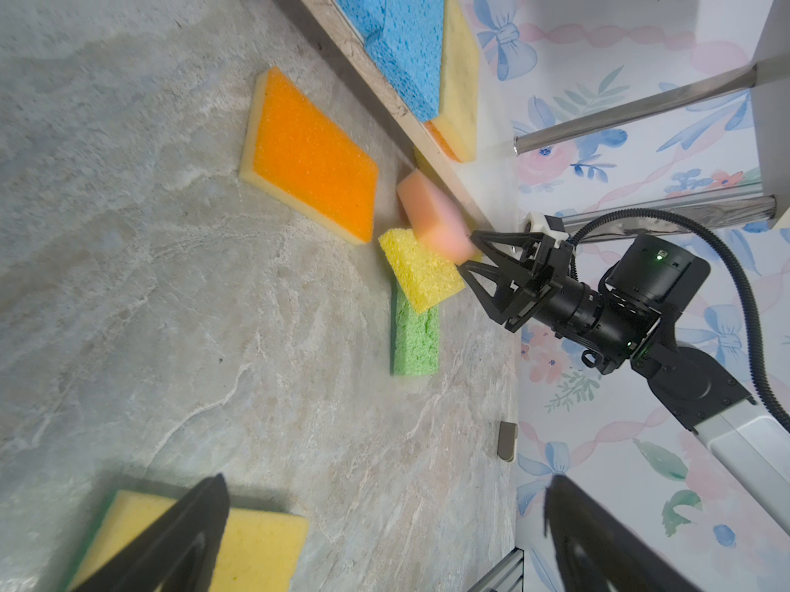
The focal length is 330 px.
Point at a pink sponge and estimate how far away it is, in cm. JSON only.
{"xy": [440, 229], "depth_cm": 33.4}
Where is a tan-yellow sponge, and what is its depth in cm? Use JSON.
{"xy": [427, 274], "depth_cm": 32.2}
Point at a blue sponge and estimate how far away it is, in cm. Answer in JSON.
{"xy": [404, 50], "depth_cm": 22.6}
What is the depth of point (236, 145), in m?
0.21
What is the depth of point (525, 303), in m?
0.37
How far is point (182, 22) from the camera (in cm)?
18.6
